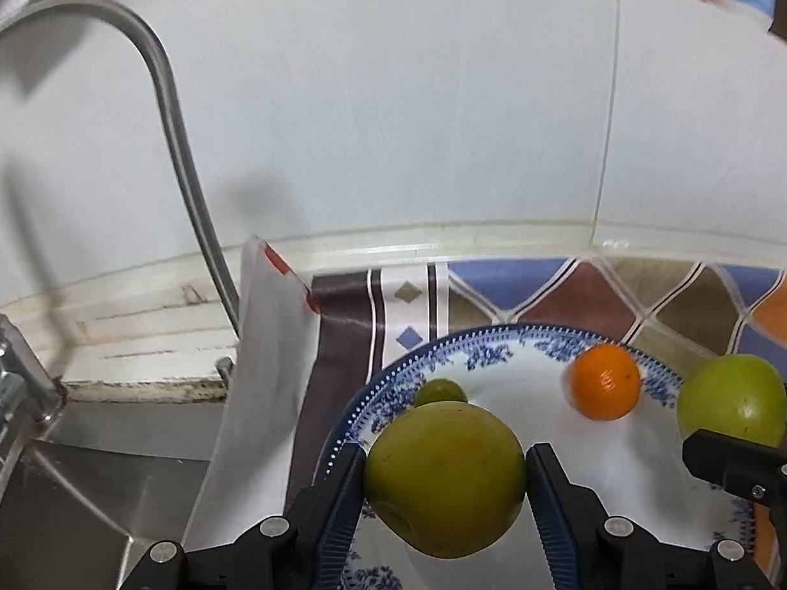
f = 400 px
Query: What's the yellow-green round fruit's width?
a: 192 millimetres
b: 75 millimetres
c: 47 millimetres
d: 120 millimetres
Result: c
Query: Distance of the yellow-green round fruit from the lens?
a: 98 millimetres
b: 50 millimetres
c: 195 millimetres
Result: a
